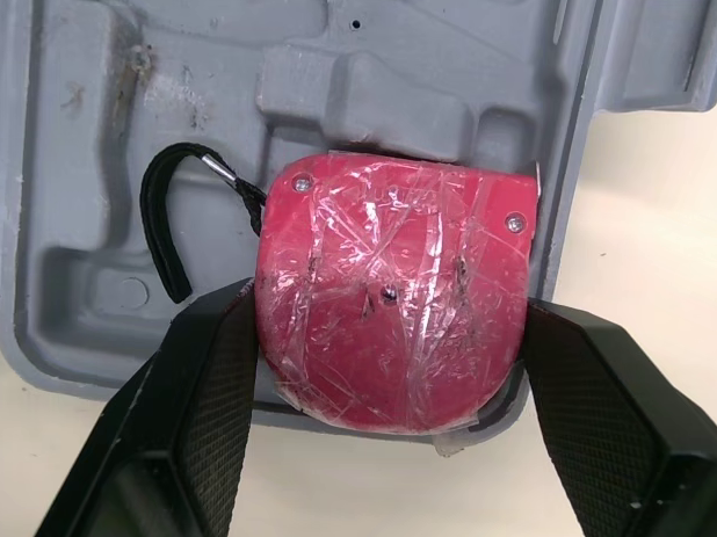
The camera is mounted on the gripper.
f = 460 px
The tape measure at (393, 326) is how far from the camera?
A. 0.15 metres
B. 0.09 metres
C. 0.26 metres

B. 0.09 metres

Camera distance of pixel (30, 48)?
A. 0.09 metres
B. 0.17 metres
C. 0.03 metres
D. 0.05 metres

A. 0.09 metres

Nearer to camera: pixel (639, 392), or pixel (179, 287)?
A. pixel (639, 392)
B. pixel (179, 287)

A. pixel (639, 392)

Estimate the distance between the camera and pixel (21, 220).
A. 0.10 metres
B. 0.06 metres

A. 0.10 metres

does pixel (477, 233) sit further than 0.04 metres away from the lens
A. No
B. Yes

B. Yes

